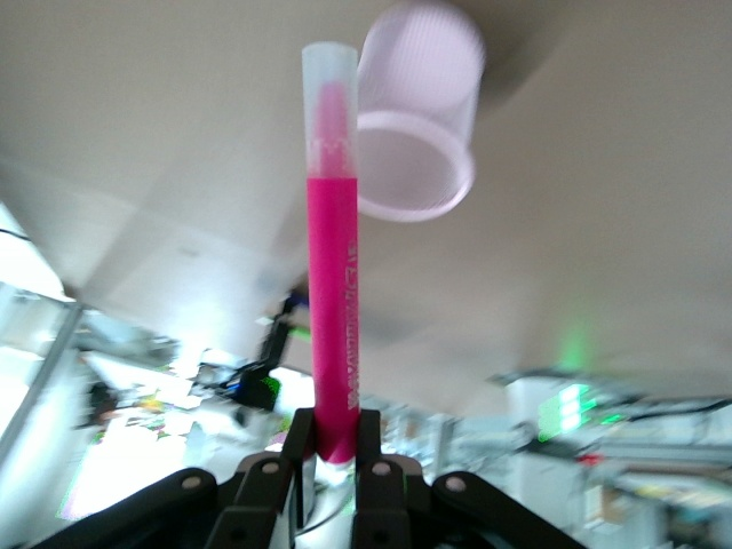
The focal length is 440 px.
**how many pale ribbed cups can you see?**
just one

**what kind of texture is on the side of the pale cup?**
ribbed

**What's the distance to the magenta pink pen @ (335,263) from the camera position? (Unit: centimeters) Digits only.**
13.1

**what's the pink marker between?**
the black gripper fingers

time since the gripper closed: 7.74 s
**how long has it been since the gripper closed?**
it's been 7.74 s since the gripper closed.

